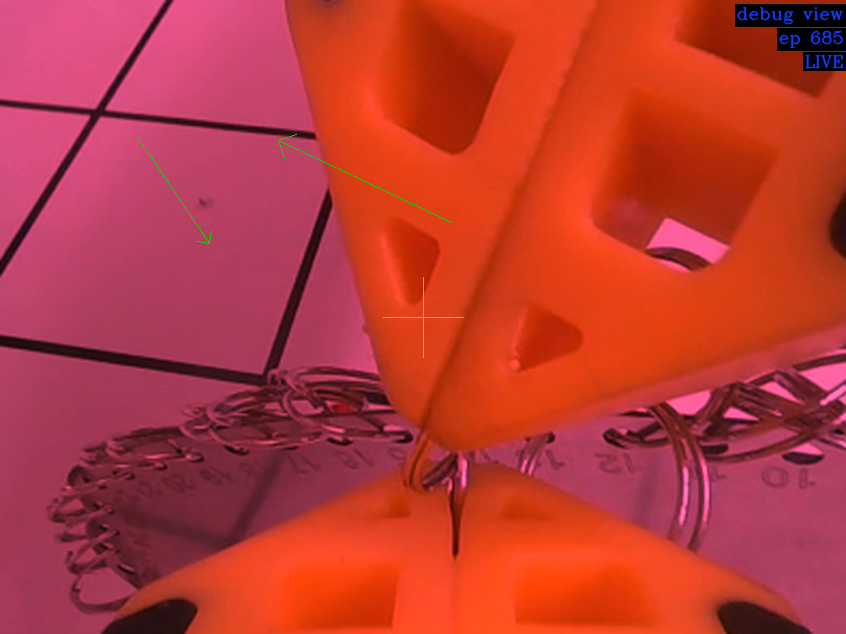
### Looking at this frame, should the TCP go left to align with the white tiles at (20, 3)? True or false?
true

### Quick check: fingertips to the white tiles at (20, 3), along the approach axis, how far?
The approach-axis offset between the TCP and the white tiles at (20, 3) is 30.2 centimetres.

